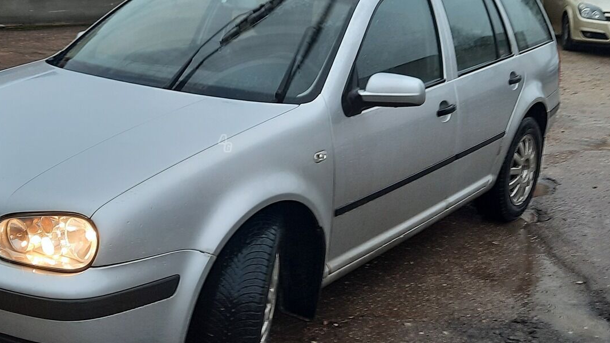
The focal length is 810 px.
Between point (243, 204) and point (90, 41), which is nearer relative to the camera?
point (243, 204)

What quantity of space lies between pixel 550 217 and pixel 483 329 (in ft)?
6.59

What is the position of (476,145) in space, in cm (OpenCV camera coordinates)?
(94, -15, 463)

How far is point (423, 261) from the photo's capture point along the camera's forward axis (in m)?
4.73

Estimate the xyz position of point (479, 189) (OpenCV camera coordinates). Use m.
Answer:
(1.01, 0.10, 4.90)

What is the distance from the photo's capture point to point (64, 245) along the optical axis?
2.52 meters

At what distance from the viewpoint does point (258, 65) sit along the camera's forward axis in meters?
3.53

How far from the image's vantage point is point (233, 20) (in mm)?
3853

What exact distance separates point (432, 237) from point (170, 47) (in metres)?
2.20

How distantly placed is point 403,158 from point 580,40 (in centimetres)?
1132

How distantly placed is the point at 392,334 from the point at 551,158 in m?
4.05

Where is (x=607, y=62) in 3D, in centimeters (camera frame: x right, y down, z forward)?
(486, -177, 1365)

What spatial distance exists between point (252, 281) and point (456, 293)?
5.71ft

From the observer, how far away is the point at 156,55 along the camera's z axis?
3752 mm

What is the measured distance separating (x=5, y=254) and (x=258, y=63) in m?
1.47

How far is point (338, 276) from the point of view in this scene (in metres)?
3.66

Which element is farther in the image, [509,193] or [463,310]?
[509,193]

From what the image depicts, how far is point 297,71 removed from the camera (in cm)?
348

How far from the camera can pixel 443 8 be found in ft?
14.5

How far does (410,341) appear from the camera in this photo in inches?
147

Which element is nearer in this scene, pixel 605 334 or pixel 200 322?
pixel 200 322

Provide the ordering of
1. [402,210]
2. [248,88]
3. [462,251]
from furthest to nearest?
1. [462,251]
2. [402,210]
3. [248,88]

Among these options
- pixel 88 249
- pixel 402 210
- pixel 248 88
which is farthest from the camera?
pixel 402 210
